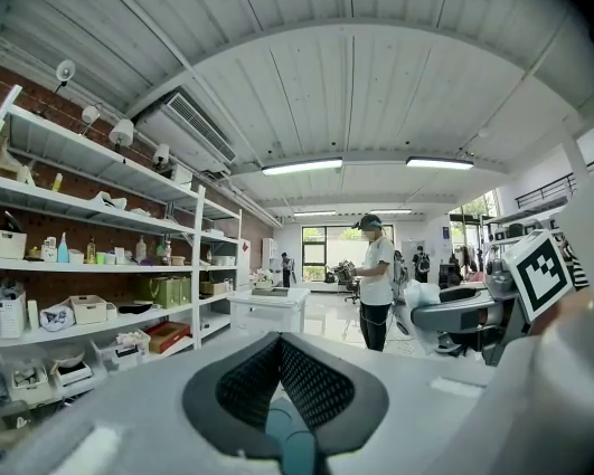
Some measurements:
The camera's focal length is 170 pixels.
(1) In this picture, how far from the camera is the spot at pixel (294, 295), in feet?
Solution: 5.1
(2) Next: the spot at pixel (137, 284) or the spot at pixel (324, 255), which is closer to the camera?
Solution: spot at pixel (137, 284)
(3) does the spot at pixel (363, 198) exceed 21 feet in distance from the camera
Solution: No
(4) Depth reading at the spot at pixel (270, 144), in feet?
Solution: 8.0
